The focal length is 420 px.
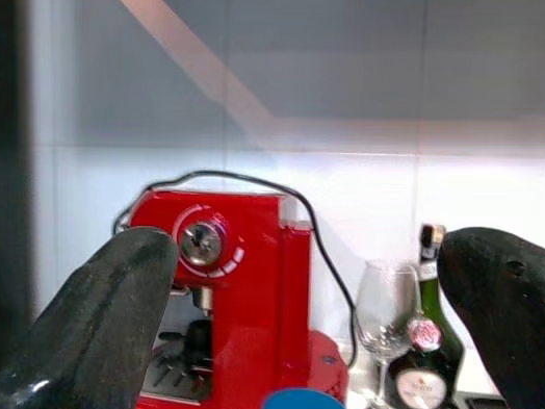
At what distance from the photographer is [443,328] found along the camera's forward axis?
1.661ft

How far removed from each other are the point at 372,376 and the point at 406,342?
0.207ft

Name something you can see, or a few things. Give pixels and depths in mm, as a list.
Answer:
- dark bottle (424,362): 486 mm

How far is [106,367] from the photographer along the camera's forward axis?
64mm

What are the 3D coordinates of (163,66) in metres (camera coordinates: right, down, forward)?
(-0.167, -0.213, 0.643)

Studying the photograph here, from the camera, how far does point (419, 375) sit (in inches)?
18.99

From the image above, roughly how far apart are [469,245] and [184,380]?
50.7cm

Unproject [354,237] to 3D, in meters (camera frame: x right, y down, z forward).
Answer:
(0.119, 0.048, 0.605)

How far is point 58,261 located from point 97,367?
27.36 inches

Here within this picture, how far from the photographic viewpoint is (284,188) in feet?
2.038

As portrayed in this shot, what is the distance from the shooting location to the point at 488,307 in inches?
3.22

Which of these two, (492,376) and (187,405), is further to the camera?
(187,405)

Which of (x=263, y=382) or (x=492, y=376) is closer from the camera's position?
(x=492, y=376)

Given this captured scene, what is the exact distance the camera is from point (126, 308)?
0.071m

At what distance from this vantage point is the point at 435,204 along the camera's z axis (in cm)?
58.6

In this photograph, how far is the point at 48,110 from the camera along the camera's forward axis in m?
0.670

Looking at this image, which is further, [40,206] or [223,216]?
[40,206]

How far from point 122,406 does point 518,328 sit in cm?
7.0
